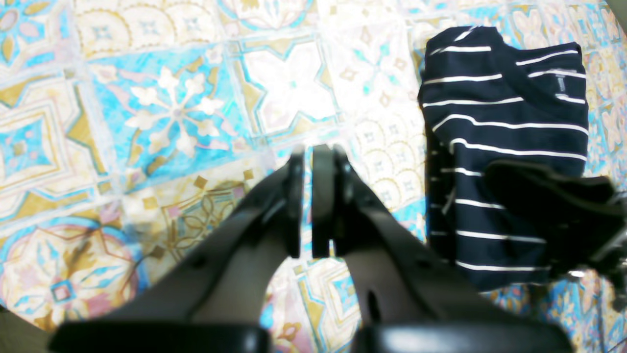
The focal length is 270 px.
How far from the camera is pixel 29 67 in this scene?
0.16 metres

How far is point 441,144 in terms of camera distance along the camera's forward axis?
10.39 inches

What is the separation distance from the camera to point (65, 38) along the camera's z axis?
165mm

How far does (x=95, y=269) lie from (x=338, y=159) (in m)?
0.17

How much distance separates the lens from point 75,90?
165 millimetres

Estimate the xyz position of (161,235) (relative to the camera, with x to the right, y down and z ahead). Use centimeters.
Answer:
(-10.4, 3.7, 17.5)

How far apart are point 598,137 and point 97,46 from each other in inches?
25.71

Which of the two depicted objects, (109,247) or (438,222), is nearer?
(109,247)

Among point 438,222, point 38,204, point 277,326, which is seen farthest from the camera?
point 438,222

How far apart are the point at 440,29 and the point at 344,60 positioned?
0.442 ft

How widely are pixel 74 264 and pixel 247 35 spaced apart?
19.5cm

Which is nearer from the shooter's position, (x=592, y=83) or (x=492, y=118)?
(x=492, y=118)

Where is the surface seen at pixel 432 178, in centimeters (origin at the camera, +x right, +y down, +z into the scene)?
(11.3, 0.0, 26.6)

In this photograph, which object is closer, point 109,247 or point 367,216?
point 367,216

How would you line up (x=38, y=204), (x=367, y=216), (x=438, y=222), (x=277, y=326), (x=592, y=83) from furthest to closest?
1. (x=592, y=83)
2. (x=438, y=222)
3. (x=277, y=326)
4. (x=38, y=204)
5. (x=367, y=216)

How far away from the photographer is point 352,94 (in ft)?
0.80

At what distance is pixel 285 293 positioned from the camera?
20.6cm

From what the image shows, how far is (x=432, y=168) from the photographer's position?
0.27 meters

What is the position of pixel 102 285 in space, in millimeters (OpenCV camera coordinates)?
(-133, 65, 162)

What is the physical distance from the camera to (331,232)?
100mm

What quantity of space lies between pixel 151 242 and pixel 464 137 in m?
0.27

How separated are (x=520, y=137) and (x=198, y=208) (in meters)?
0.32

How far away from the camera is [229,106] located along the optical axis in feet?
0.66
